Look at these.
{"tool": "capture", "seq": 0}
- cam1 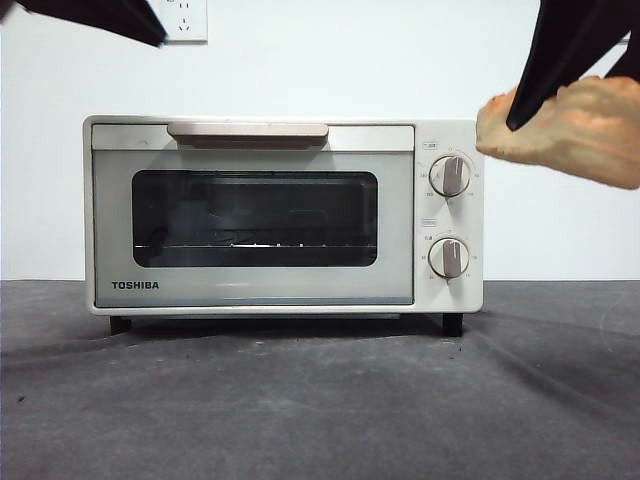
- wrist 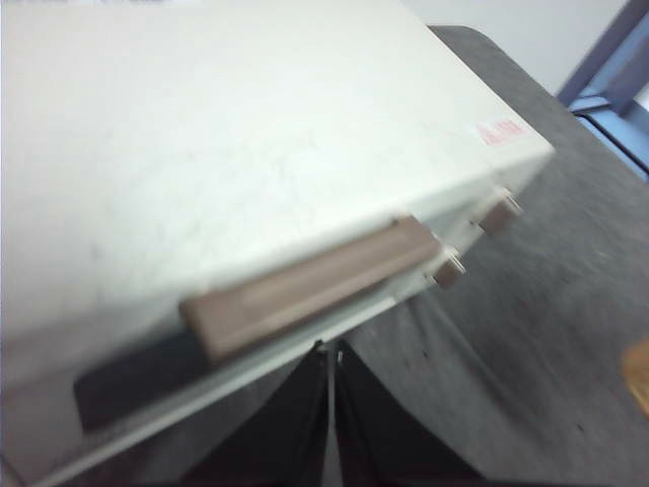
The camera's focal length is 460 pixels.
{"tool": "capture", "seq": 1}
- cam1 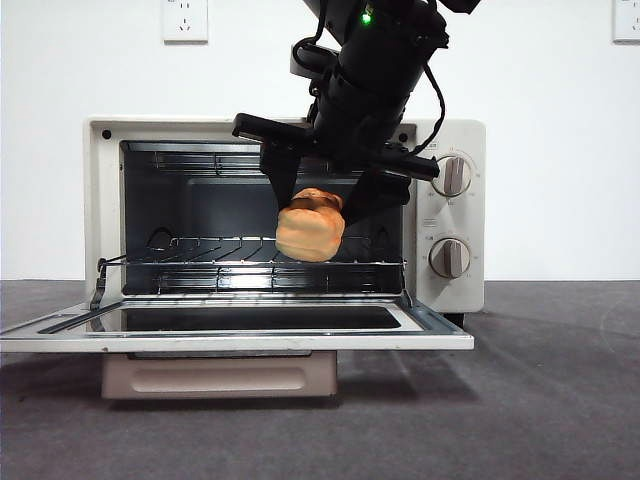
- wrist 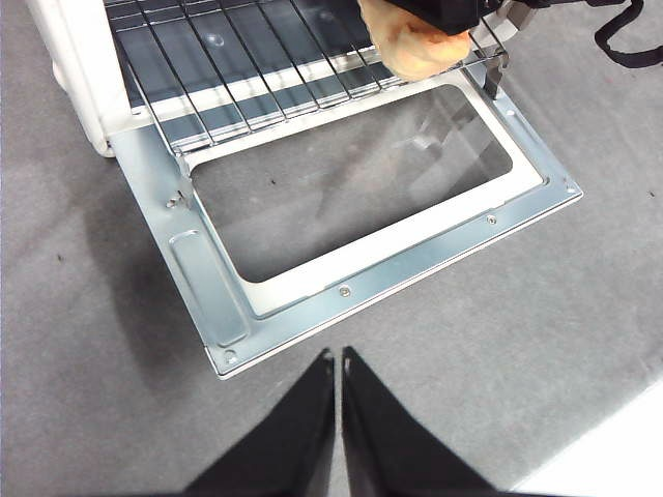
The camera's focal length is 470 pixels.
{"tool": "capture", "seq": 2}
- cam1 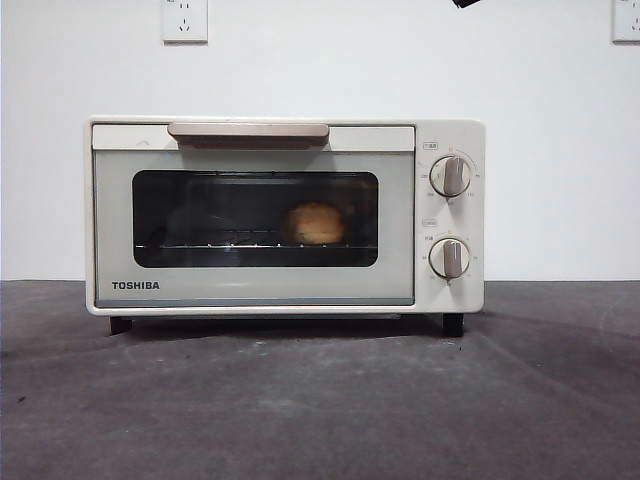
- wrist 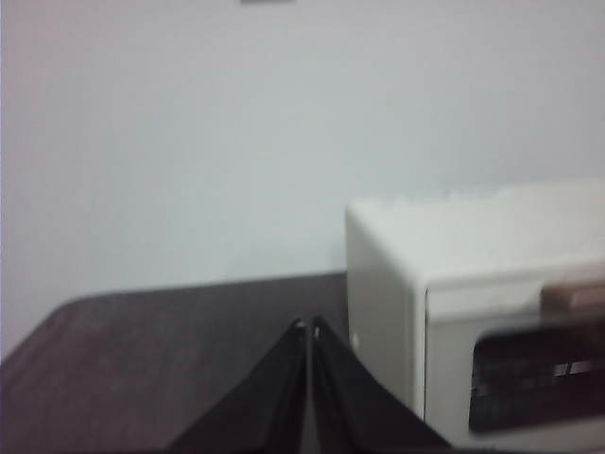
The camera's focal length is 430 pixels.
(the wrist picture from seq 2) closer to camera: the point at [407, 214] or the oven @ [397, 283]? the oven @ [397, 283]
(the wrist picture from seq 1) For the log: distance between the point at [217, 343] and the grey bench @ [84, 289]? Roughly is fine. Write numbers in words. one hundred one millimetres
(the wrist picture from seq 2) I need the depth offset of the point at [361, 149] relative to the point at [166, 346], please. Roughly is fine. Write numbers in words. one hundred thirty-four millimetres
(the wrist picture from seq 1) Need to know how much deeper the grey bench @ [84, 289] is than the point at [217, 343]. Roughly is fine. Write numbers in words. thirty-eight millimetres
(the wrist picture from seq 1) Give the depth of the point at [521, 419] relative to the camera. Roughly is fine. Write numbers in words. three hundred eighteen millimetres
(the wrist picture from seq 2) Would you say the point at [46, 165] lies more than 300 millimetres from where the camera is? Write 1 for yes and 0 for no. 1
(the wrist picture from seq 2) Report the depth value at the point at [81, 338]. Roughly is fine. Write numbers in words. six hundred fourteen millimetres
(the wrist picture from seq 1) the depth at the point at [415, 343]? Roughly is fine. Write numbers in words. three hundred twenty-three millimetres
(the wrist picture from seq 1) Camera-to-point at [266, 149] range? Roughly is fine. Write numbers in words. three hundred fifty-nine millimetres
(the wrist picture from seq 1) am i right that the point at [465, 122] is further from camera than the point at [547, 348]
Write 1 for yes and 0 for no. 1
